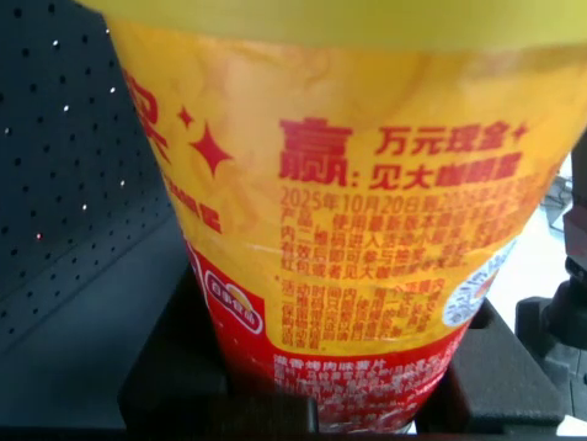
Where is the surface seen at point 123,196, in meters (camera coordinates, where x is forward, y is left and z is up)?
(0.412, 0.176, 0.025)

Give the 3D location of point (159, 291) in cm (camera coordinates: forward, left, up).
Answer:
(42.8, 14.4, -7.6)

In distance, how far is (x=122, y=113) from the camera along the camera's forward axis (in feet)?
1.208

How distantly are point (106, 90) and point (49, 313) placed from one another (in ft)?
0.698

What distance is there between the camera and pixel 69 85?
0.305 meters

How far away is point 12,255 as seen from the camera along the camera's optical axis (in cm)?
31.3

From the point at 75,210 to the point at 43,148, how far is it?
0.070m

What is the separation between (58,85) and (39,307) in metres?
0.197

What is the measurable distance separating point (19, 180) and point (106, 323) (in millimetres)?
159

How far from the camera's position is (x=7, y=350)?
33.8 centimetres

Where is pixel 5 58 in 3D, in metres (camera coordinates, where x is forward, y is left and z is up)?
(0.255, 0.186, 0.105)

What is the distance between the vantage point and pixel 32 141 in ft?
0.964

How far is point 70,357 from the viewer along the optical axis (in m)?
0.349

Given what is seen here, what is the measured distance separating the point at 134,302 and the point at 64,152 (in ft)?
0.547

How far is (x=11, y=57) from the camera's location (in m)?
0.258

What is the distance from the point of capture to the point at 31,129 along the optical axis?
29.0 cm

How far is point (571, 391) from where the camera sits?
493 millimetres

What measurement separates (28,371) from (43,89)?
23.1cm
